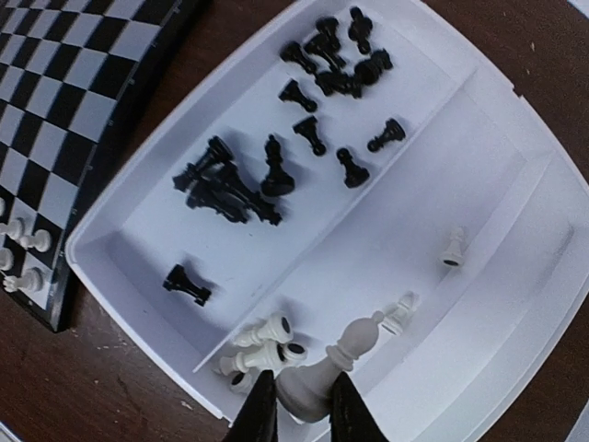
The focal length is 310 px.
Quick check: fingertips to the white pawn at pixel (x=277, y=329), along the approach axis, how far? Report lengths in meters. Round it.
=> 0.07 meters
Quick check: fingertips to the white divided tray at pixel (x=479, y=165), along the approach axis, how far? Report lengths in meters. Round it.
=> 0.13 meters
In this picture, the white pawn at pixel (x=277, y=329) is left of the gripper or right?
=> left
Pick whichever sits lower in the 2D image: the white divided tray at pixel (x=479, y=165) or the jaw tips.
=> the jaw tips
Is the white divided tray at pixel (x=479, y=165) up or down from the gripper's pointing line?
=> up
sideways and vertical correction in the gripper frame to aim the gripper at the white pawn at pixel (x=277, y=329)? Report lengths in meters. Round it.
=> left: 0.01 meters / down: 0.04 meters
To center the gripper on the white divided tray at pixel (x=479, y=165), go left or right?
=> right
